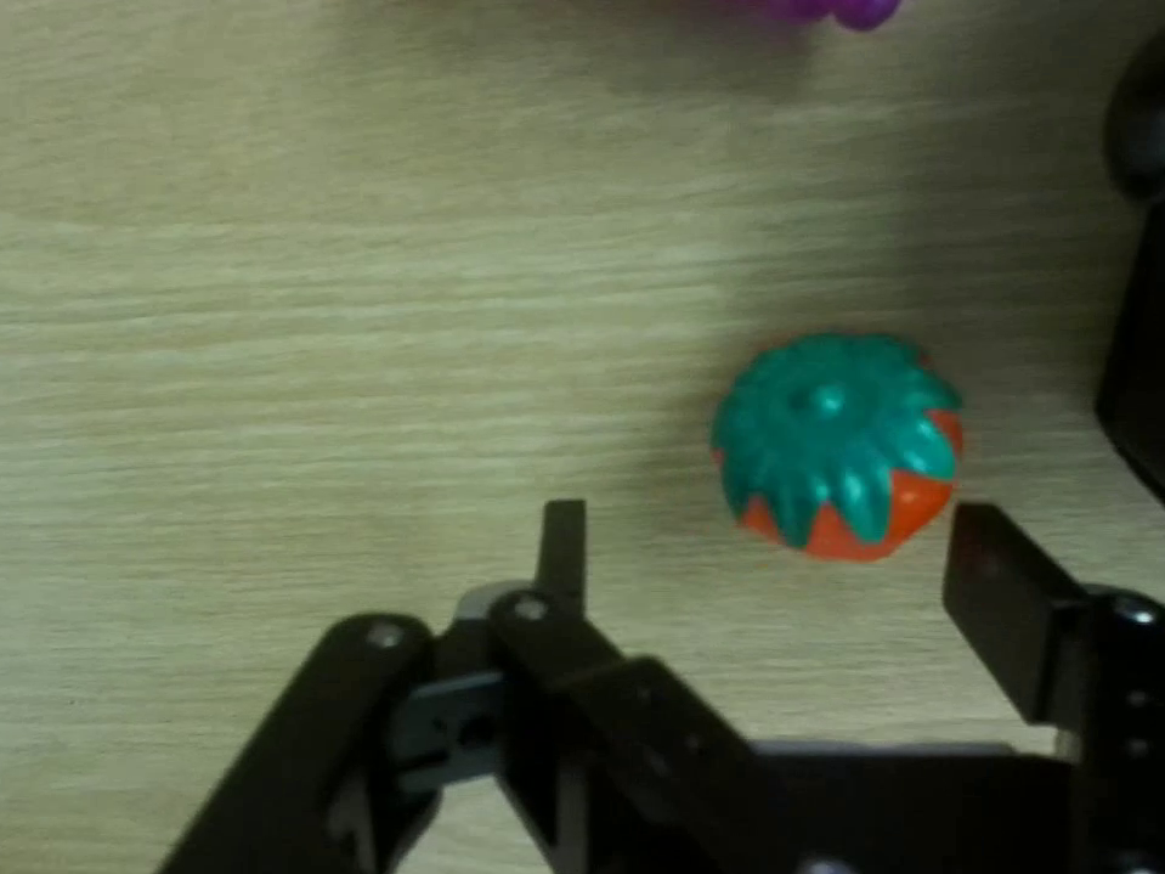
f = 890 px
Prompt: need width of the strawberry plush at (838, 445)
Use cm. No need to be exact. Write numbers in words.
Response: Five centimetres.

